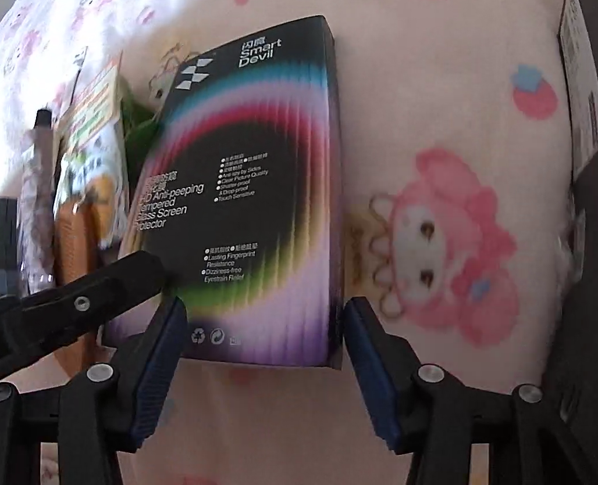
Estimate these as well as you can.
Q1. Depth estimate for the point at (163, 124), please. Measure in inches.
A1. 6.3 in

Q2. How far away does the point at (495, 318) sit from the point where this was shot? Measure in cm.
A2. 12.5 cm

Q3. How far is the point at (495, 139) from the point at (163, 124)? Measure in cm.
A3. 15.6 cm

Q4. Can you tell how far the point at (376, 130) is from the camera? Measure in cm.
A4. 15.3 cm

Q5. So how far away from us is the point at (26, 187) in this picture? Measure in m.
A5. 0.171 m

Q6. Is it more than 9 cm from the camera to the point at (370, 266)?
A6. yes

